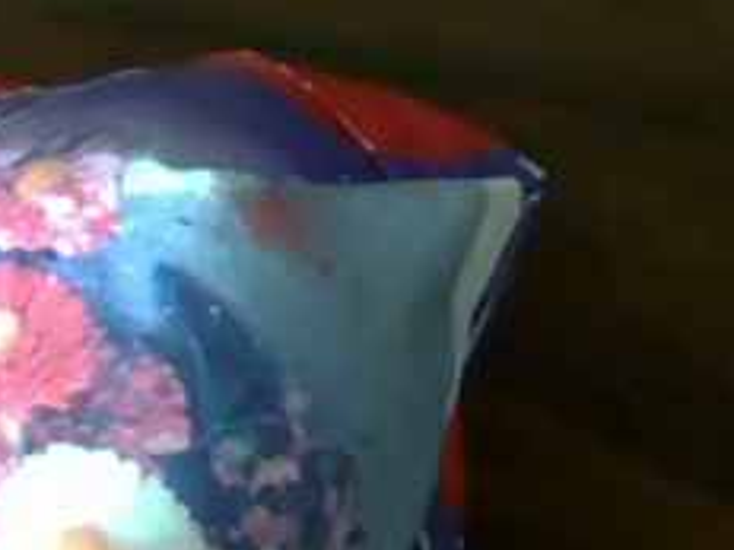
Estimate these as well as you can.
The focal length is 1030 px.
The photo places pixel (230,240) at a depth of 2.6 inches.
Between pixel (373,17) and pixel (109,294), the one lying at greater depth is pixel (373,17).
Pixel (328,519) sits 2.7 inches from the camera.
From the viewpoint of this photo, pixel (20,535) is 2.7 inches away.
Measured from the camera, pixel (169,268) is 2.6 inches away.
